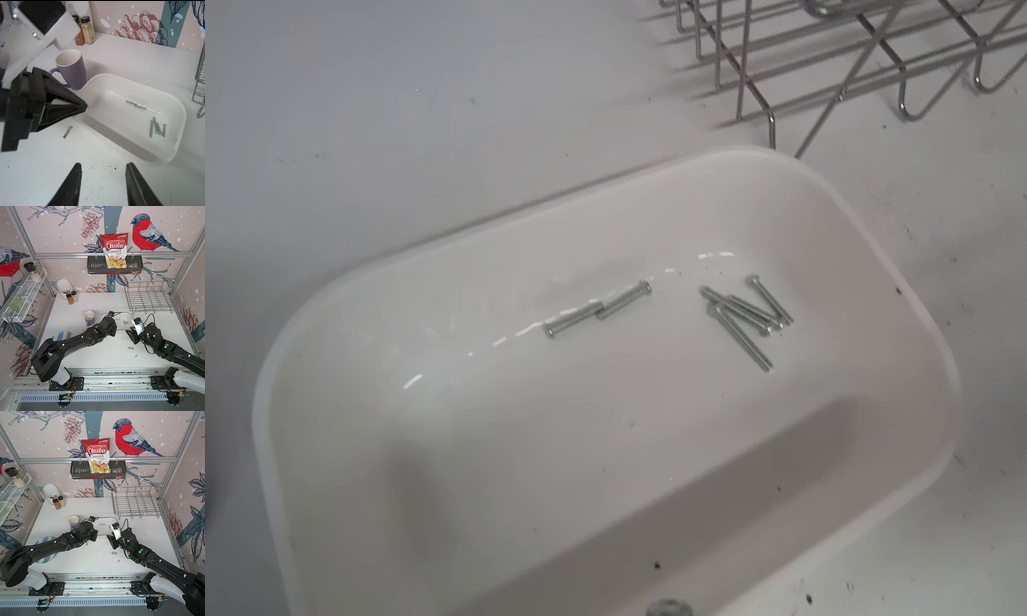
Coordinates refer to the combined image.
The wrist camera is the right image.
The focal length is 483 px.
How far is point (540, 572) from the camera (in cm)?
20.8
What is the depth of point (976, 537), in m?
0.240
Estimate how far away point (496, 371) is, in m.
0.237
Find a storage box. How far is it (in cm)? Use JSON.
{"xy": [586, 467], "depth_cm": 22.7}
